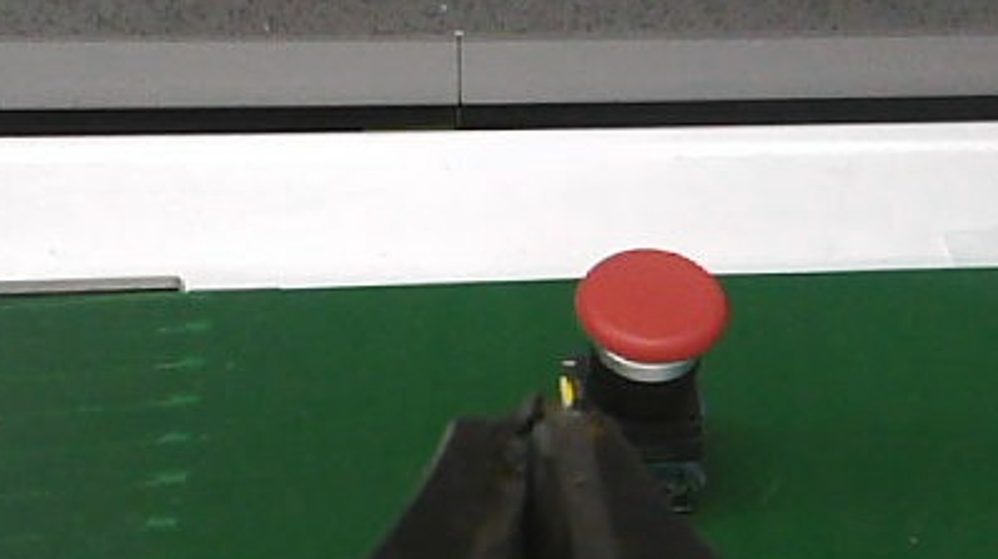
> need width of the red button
3.8 centimeters.
